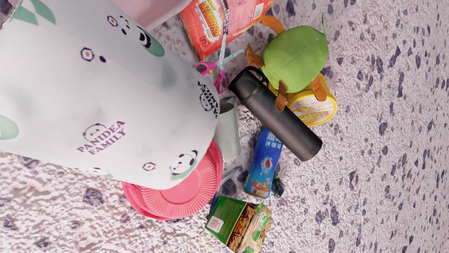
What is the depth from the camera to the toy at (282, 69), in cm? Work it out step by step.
Opposite edges: (278, 19), (279, 112)
Actual size parallel to the image plane: about 19.8 cm
Size in the image = sqrt((279 - 278)^2 + (112 - 19)^2) = 93 px
Focal length: about 320 px
Distance from the camera = focal length * actual size / size in the image = 320 * 19.8 / 93 = 68.1 cm
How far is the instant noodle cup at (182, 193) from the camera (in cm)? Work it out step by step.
Opposite edges: (127, 200), (221, 157)
Actual size parallel to the image plane: about 18.7 cm
Size in the image = sqrt((221 - 127)^2 + (200 - 157)^2) = 103 px
Distance from the camera = focal length * actual size / size in the image = 320 * 18.7 / 103 = 58.1 cm
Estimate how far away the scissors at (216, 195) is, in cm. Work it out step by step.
Opposite edges: (239, 167), (207, 219)
Actual size parallel to the image plane: about 13.3 cm
Size in the image = sqrt((239 - 207)^2 + (219 - 167)^2) = 61 px
Distance from the camera = focal length * actual size / size in the image = 320 * 13.3 / 61 = 69.8 cm
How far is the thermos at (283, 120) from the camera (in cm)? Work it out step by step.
Opposite edges: (238, 73), (314, 156)
Actual size parallel to the image plane: about 25.2 cm
Size in the image = sqrt((314 - 238)^2 + (156 - 73)^2) = 113 px
Distance from the camera = focal length * actual size / size in the image = 320 * 25.2 / 113 = 71.4 cm
